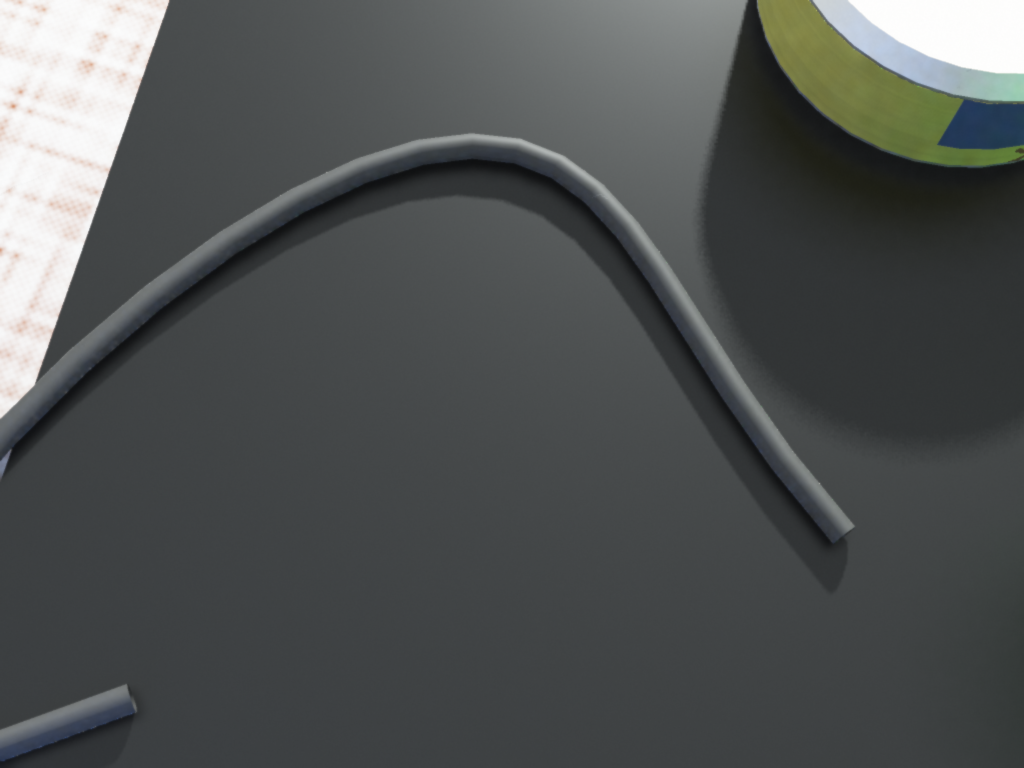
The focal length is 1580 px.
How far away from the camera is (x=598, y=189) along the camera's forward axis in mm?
332

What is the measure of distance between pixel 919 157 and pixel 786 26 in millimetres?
40

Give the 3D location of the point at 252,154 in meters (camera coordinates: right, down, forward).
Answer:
(-0.055, -0.049, 0.336)

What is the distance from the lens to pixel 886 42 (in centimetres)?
31.5

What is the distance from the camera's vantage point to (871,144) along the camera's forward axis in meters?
0.340

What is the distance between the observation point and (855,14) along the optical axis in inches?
12.46

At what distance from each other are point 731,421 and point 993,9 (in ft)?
0.322

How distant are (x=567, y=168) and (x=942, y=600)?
0.382 ft

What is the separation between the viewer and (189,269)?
320 millimetres

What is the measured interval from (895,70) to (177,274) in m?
0.150

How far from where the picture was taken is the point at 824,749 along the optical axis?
0.297 meters

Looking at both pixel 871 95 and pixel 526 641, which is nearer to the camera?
pixel 526 641

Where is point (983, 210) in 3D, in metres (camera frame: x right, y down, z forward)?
(0.102, -0.037, 0.341)

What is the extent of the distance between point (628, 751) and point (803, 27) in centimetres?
15.2

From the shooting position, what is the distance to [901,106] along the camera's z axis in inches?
12.76

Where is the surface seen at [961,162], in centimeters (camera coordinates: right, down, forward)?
(9.6, -4.7, 33.8)

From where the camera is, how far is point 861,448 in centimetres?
32.0

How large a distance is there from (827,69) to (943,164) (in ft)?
0.111

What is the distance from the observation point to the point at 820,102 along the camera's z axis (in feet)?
1.116
